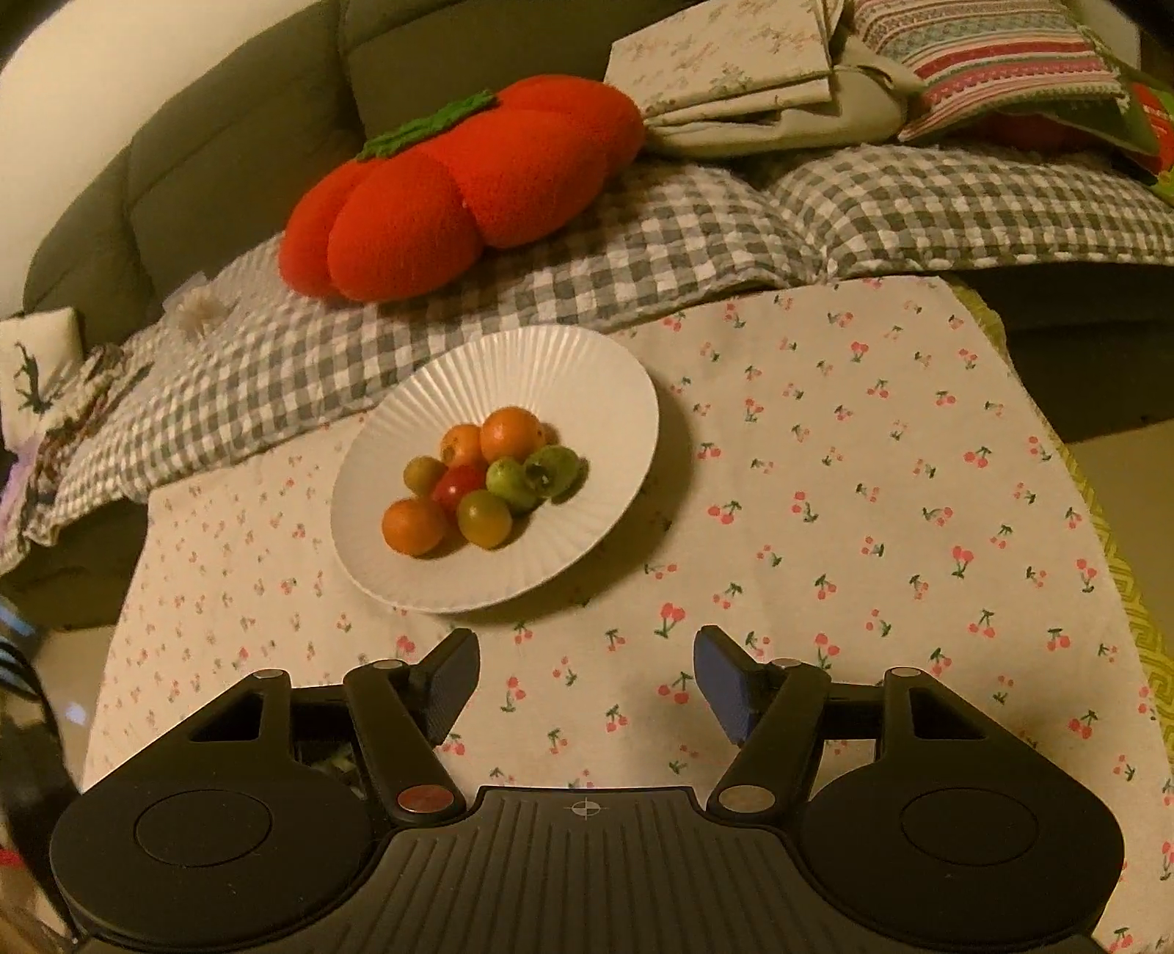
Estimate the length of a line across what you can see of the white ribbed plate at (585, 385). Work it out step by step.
Real span: about 21.1 cm
Edge pixels: (344, 568), (643, 368)
Apparent span = sqrt((643 - 344)^2 + (568 - 368)^2) = 360 px
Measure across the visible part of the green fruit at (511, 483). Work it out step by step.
Real span: about 3.5 cm
Edge pixels: (492, 463), (535, 507)
Apparent span = sqrt((535 - 492)^2 + (507 - 463)^2) = 62 px
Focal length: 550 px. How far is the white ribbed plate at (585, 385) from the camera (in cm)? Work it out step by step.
Distance = focal length * real span / apparent span = 550 * 21.1 / 360 = 32.2 cm
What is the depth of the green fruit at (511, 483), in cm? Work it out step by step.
Distance = focal length * real span / apparent span = 550 * 3.5 / 62 = 31.0 cm
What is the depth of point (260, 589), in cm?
37.0
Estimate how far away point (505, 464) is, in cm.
30.6
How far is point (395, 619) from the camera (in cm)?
31.3
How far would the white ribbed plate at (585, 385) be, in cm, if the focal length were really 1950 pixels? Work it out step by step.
Distance = focal length * real span / apparent span = 1950 * 21.1 / 360 = 114.3 cm
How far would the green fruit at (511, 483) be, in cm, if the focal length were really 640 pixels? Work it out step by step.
Distance = focal length * real span / apparent span = 640 * 3.5 / 62 = 36.1 cm
